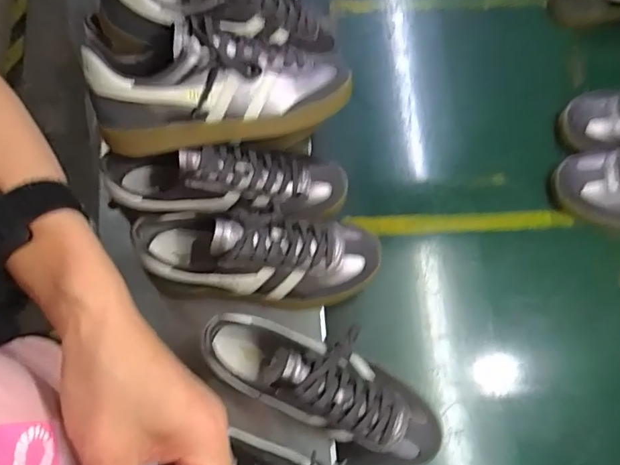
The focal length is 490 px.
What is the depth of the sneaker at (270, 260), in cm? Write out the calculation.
Edges: (134, 248), (378, 269)
Physical size parallel to the image plane: about 26.7 cm
Size in the image = sqrt((378 - 134)^2 + (269 - 248)^2) = 245 px
Depth = focal length * physical size / size in the image = 490 * 26.7 / 245 = 53.4 cm
